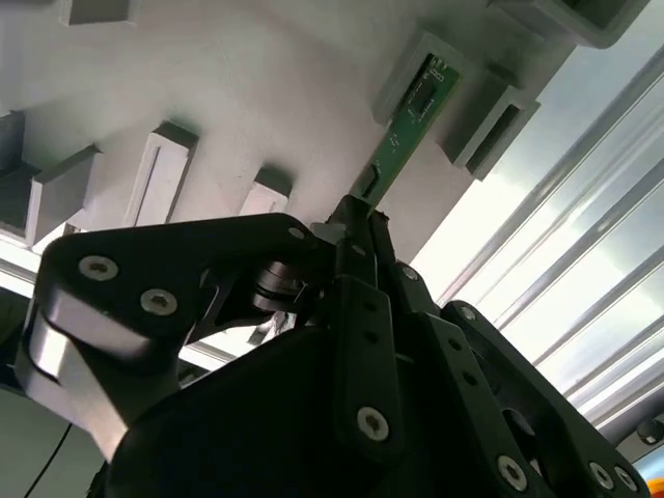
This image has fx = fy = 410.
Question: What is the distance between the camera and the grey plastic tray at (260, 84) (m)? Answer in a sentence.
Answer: The grey plastic tray at (260, 84) appears at a camera distance of 0.169 metres.

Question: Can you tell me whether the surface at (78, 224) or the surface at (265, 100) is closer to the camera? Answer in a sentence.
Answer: Measured from the camera, the closer of the surface at (78, 224) and the surface at (265, 100) is the surface at (265, 100).

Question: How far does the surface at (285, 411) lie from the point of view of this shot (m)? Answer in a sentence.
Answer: The surface at (285, 411) sits 0.067 metres from the camera.

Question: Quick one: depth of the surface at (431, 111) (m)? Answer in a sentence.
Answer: From where the picture was taken, the surface at (431, 111) is about 0.147 metres away.

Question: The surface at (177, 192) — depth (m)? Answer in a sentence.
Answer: The distance from the camera to the surface at (177, 192) is 0.189 metres.

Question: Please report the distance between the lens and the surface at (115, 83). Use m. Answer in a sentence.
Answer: The camera sees the surface at (115, 83) at a depth of 0.171 metres.

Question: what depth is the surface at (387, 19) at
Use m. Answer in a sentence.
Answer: In camera coordinates, the surface at (387, 19) has a depth of 0.156 metres.

